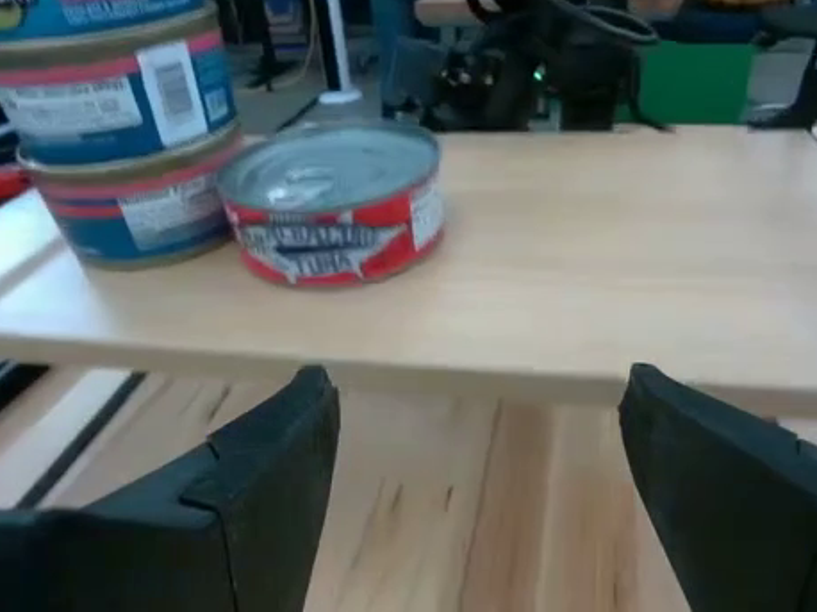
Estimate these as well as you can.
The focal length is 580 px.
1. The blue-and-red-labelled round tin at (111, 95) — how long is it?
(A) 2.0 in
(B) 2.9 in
(B)
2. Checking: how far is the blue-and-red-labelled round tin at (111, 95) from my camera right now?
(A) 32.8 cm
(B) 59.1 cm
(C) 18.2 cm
(C)
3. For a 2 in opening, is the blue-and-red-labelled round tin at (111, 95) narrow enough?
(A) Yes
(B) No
(A)
